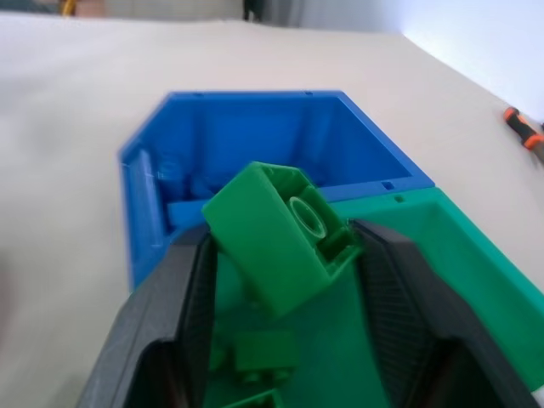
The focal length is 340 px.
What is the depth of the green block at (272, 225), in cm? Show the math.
Physical size: about 3.4 cm
Edges: (234, 178), (323, 289)
Size in the image = sqrt((323 - 234)^2 + (289 - 178)^2) = 142 px
Depth = focal length * physical size / size in the image = 340 * 3.4 / 142 = 8.1 cm
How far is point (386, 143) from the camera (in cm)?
22.8
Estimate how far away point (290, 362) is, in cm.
16.4
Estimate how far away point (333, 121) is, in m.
0.275
